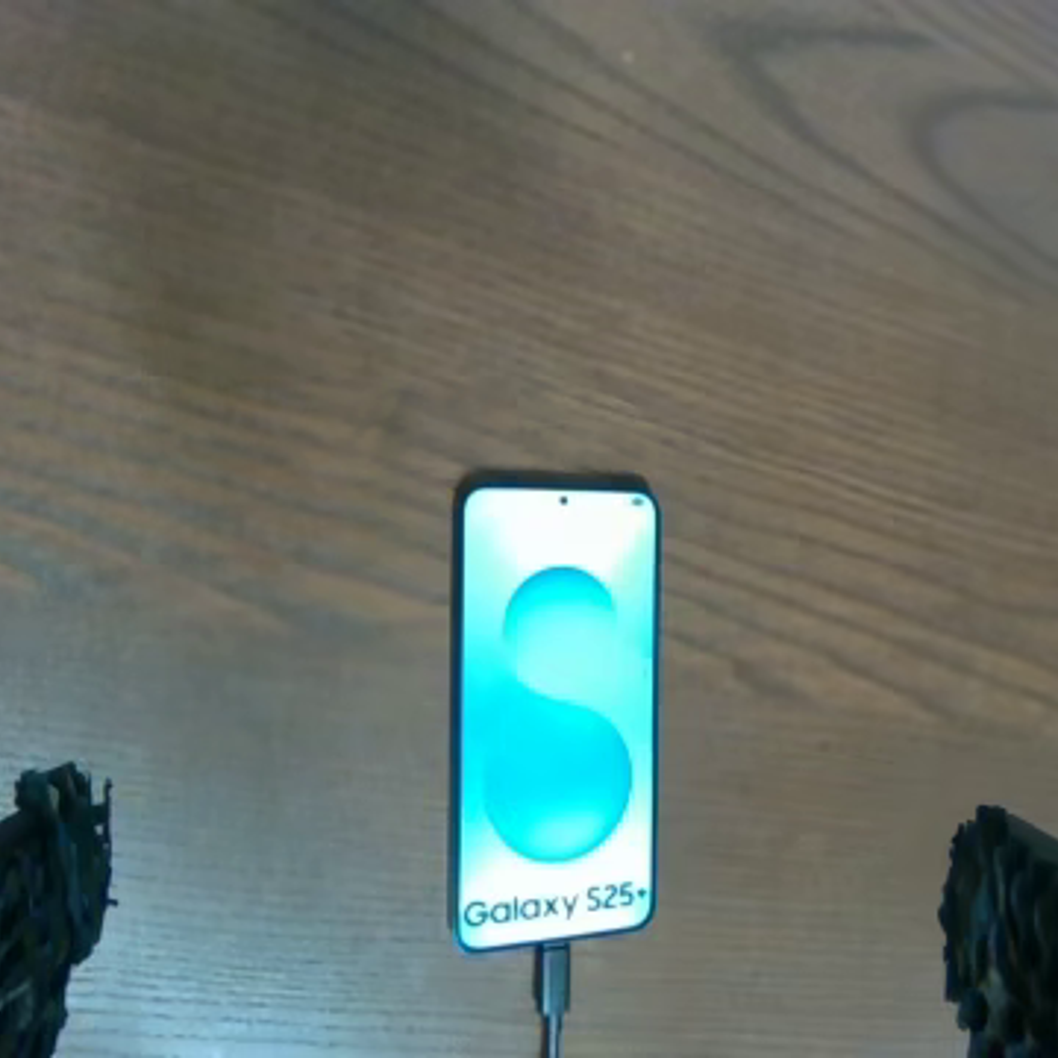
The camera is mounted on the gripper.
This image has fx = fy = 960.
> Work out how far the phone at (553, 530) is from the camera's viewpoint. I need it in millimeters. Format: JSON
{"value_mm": 332}
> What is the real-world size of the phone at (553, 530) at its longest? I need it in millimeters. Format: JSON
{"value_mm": 161}
